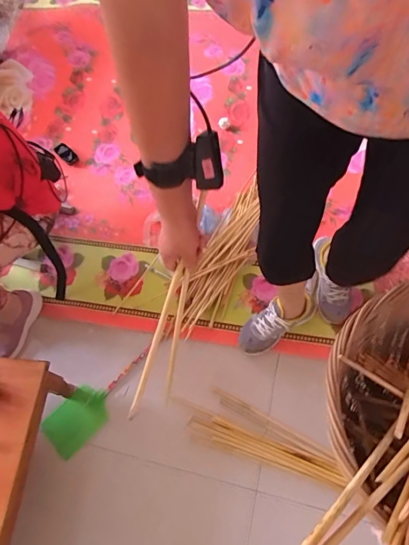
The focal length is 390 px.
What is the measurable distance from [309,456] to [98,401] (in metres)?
0.572

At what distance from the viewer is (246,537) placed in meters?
0.949

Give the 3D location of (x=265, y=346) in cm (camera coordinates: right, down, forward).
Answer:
(17.1, 20.7, 110.7)

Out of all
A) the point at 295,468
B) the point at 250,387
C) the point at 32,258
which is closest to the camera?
the point at 295,468

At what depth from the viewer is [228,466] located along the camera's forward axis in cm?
103.3

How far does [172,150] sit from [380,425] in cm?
56.3

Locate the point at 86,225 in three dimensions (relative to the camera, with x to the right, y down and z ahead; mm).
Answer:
(-394, -156, 1315)

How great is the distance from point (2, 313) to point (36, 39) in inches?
47.38

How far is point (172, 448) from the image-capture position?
3.503 ft

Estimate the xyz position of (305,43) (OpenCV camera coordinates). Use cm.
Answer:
(6.7, -15.2, 25.8)

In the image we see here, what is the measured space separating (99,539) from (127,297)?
643mm

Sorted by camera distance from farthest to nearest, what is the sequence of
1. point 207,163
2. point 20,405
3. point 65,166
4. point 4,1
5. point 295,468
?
1. point 4,1
2. point 65,166
3. point 295,468
4. point 20,405
5. point 207,163

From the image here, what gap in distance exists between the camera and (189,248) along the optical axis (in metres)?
0.572

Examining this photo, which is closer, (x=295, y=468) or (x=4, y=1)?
(x=295, y=468)

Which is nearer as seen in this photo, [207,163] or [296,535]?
[207,163]

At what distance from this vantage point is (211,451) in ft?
3.431

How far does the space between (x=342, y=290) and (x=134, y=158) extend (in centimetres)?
84.9

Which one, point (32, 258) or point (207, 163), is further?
point (32, 258)

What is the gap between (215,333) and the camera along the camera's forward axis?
1.140 metres

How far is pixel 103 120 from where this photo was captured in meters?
1.502

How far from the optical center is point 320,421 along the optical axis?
102.4 centimetres

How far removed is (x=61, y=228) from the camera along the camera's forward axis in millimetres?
1290

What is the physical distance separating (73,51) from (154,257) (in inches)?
40.76
